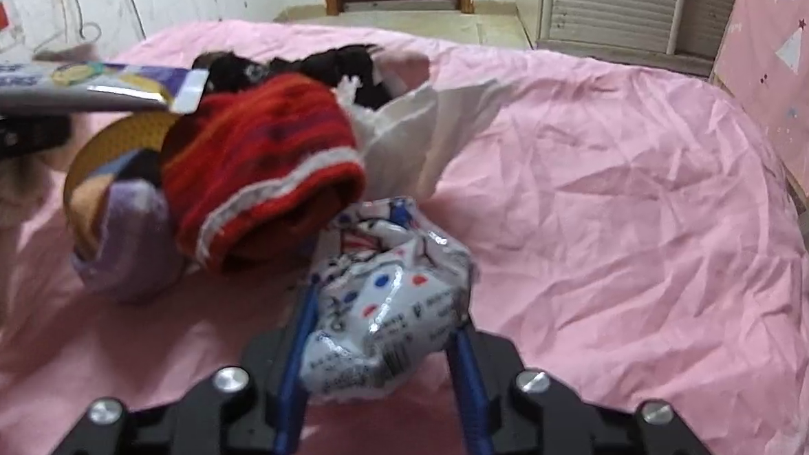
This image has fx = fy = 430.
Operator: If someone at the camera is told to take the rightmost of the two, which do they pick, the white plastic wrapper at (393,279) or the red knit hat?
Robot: the white plastic wrapper
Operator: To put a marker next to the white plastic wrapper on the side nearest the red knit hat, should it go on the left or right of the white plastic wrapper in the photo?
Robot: left
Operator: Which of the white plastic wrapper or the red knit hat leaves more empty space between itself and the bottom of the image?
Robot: the red knit hat
